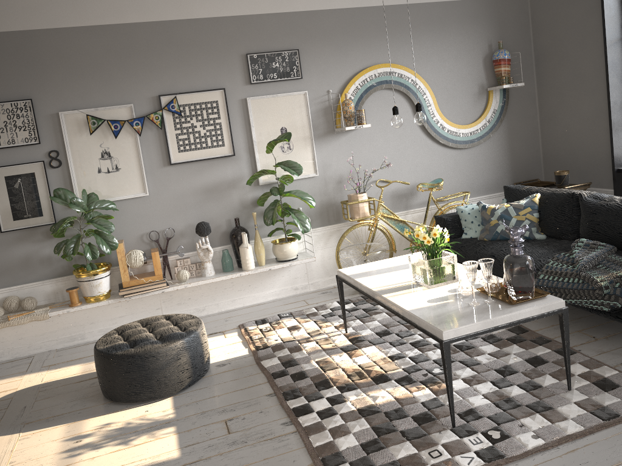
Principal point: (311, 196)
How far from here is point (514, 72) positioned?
5711mm

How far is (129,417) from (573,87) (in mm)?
4880

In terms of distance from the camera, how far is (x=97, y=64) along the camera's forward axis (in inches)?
176

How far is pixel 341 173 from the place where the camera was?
205 inches

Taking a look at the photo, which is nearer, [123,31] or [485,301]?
[485,301]

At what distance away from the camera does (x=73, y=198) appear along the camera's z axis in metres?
4.05

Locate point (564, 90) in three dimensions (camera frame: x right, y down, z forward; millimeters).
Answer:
(2565, -1075, 5435)

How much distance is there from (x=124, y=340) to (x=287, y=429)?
135cm

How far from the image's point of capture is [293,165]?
4.72 m

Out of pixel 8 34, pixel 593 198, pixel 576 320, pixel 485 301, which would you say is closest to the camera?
pixel 485 301

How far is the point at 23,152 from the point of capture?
436 cm

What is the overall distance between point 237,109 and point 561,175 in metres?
3.15

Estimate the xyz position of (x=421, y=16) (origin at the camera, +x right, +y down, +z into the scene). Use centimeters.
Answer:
(109, -179, 534)

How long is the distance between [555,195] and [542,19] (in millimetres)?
2239

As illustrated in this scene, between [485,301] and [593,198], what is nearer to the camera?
[485,301]

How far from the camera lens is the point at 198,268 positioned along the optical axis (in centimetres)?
475

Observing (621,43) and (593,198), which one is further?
(621,43)

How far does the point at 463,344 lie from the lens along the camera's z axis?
11.4 feet

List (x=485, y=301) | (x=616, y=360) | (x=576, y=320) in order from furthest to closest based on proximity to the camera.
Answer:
(x=576, y=320), (x=616, y=360), (x=485, y=301)

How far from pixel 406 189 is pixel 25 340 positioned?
3.70 meters

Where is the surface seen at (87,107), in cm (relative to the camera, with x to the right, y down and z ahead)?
(-186, -74, 448)

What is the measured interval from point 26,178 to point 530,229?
4106 millimetres

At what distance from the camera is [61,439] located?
3.03 m
